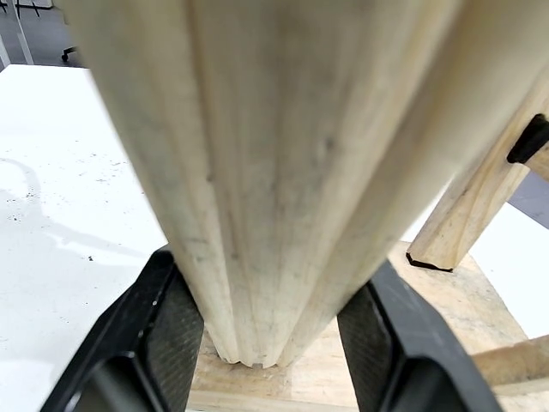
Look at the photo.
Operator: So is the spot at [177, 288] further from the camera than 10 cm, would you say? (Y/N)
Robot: N.
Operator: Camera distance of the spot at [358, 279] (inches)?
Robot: Around 2.4 in.
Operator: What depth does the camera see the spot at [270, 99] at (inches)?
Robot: Around 1.3 in.
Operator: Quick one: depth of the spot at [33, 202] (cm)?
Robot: Around 21.1 cm.
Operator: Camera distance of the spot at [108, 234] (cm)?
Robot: Around 19.8 cm.
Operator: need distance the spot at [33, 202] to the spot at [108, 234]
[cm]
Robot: Around 7.5 cm.
